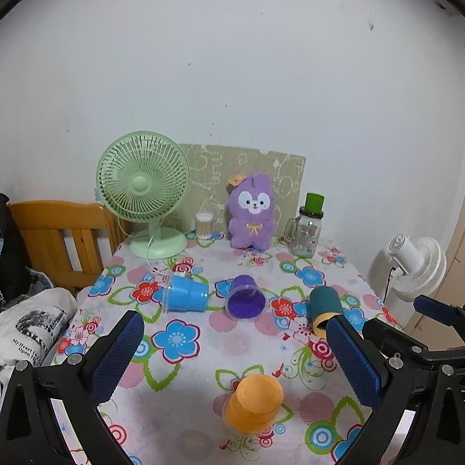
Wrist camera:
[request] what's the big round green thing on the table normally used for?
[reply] blowing air to cool people
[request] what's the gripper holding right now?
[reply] nothing, jaws are open
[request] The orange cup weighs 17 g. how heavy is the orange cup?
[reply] 17 g
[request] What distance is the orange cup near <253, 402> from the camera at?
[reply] ~19.0 cm
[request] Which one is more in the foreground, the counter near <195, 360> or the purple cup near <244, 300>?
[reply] the counter
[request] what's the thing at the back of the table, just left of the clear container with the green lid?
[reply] a purple plush rabbit
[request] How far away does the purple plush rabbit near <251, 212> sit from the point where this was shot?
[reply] ~60.6 cm
